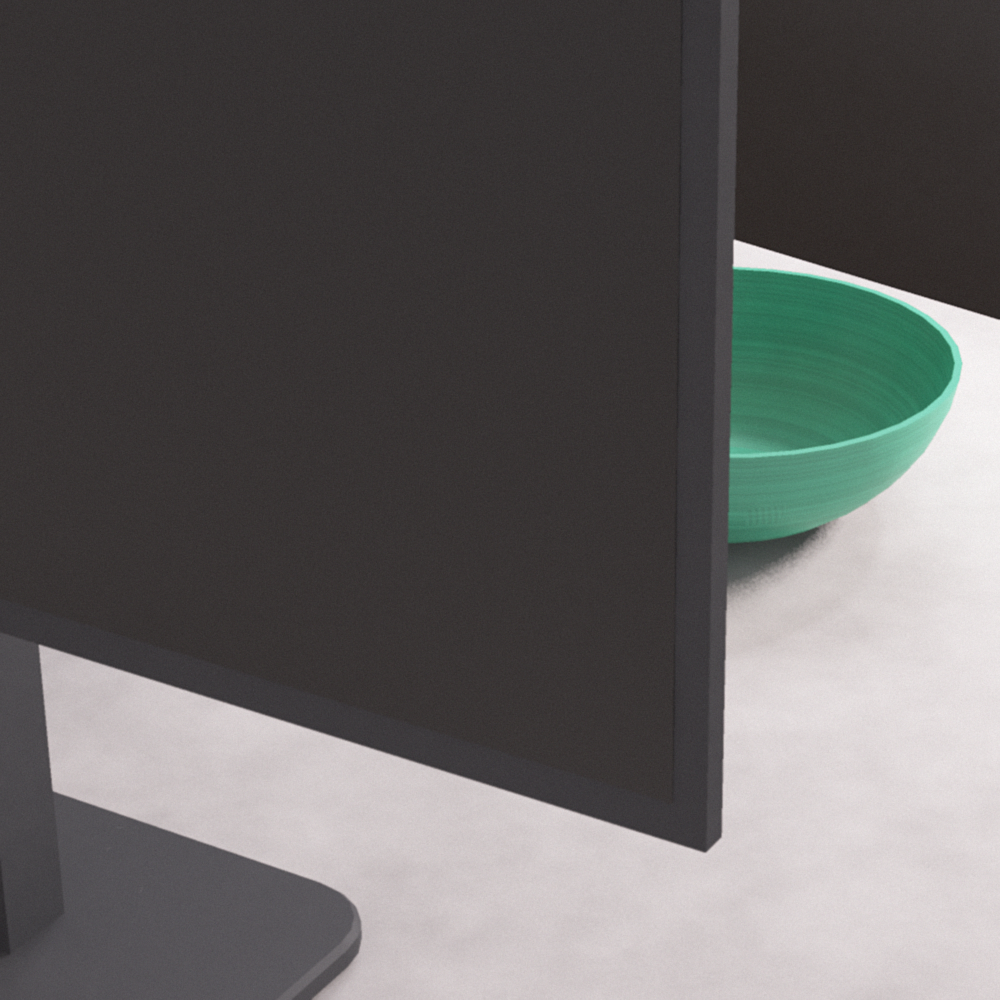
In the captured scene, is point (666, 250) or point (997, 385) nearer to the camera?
point (666, 250)

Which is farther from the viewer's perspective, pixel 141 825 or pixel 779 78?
pixel 779 78

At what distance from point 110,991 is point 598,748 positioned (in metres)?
0.218

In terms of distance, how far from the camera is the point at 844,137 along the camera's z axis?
1.621 metres

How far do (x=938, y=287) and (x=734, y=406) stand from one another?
42.6cm

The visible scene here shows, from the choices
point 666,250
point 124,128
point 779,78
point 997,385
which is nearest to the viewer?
point 666,250

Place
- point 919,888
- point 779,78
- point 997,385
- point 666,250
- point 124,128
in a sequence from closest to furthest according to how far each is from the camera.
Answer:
point 666,250 < point 124,128 < point 919,888 < point 997,385 < point 779,78

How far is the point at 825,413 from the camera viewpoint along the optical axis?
3.943 feet

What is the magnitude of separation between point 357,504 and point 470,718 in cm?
5.9

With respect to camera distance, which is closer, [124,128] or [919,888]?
[124,128]

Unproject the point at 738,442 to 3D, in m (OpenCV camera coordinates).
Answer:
(0.096, -0.023, 1.203)

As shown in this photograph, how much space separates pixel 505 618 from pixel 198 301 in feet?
0.352

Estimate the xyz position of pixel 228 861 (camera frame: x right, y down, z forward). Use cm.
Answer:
(-8.4, 11.1, 92.4)

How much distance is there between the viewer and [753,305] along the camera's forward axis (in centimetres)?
122.4

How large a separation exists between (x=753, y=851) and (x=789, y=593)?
174 mm

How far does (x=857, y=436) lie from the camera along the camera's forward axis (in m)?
1.185

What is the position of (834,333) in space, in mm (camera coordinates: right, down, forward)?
(135, -67, 1210)

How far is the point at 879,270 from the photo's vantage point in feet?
5.366

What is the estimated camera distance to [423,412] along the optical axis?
704mm

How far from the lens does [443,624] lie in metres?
0.726

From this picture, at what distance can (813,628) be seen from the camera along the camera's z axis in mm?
1073

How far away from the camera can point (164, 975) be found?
871 mm

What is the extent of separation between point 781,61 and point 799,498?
1.979 ft
